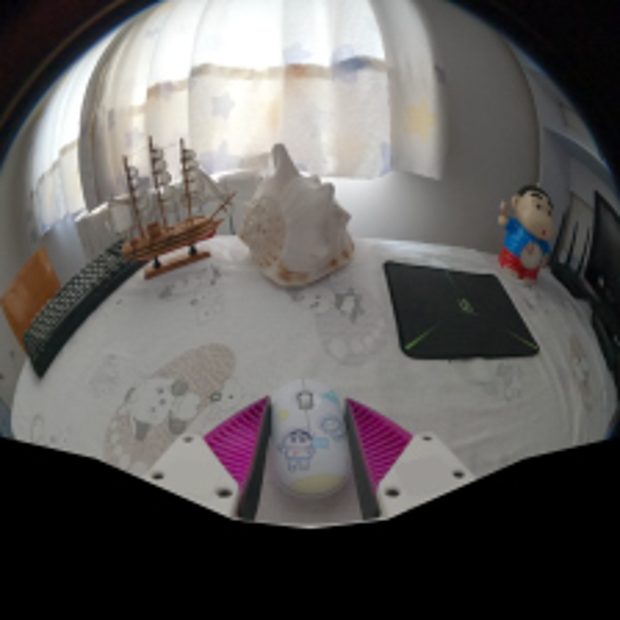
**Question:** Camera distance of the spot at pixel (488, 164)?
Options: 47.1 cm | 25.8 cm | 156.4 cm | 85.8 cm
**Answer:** 47.1 cm

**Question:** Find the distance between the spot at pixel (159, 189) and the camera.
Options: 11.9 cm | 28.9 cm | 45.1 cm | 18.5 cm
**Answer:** 28.9 cm

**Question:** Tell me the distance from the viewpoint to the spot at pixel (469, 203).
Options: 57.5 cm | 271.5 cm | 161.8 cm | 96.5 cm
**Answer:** 57.5 cm

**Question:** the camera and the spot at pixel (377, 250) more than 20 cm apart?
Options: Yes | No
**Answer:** Yes

